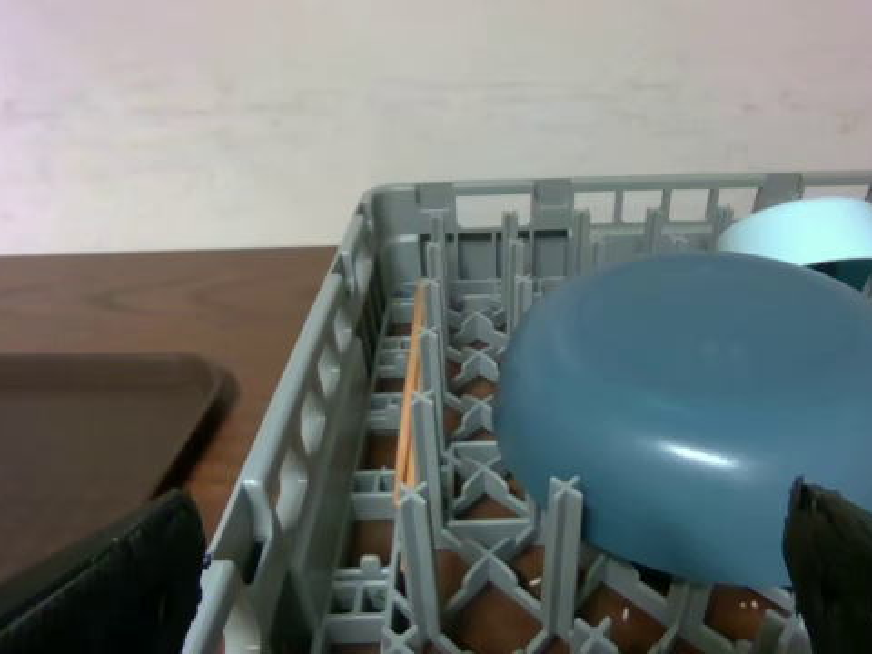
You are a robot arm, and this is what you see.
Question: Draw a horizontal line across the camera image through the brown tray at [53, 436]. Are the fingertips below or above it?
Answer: Below.

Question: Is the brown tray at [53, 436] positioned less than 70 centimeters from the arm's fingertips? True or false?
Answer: True.

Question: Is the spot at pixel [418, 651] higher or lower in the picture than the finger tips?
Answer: Lower.

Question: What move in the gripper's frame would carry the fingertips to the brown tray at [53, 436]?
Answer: Left 26.7 centimeters / down 14.3 centimeters / forward 22.7 centimeters.

